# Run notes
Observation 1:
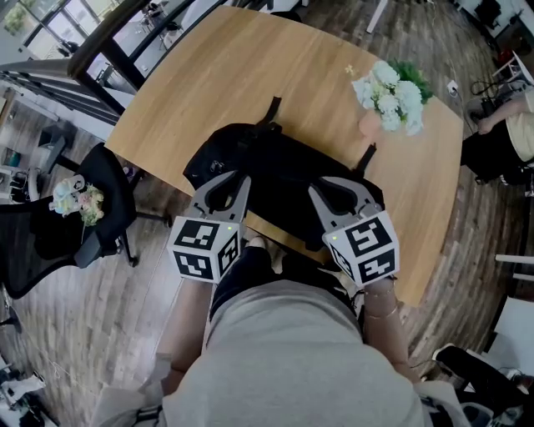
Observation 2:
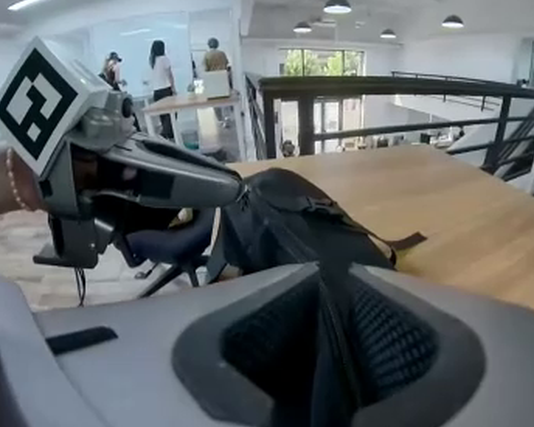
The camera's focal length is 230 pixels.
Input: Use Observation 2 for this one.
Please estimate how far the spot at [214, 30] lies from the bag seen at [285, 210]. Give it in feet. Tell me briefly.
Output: Straight line: 17.3 feet.
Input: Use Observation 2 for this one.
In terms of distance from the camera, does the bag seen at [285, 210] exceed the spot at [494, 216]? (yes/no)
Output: no
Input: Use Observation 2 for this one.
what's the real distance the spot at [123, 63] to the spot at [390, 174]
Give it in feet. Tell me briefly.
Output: That's roughly 17.9 feet.
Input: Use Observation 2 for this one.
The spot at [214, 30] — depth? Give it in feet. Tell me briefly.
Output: I'd say 12.9 feet.
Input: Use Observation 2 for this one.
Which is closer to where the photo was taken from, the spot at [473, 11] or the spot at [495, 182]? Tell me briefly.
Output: The nearer one is the spot at [495, 182].
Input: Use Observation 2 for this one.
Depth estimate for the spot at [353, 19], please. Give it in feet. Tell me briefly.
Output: Maybe 13.4 feet.
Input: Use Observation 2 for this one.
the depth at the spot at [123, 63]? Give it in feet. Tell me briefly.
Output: 13.0 feet or so.
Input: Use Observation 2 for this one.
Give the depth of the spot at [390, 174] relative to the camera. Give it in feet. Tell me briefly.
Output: Somewhere near 2.0 feet.
